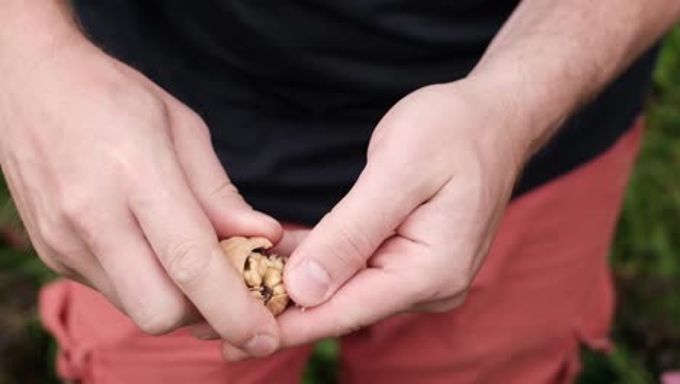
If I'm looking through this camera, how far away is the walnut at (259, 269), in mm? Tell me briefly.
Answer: The depth is 631 mm.
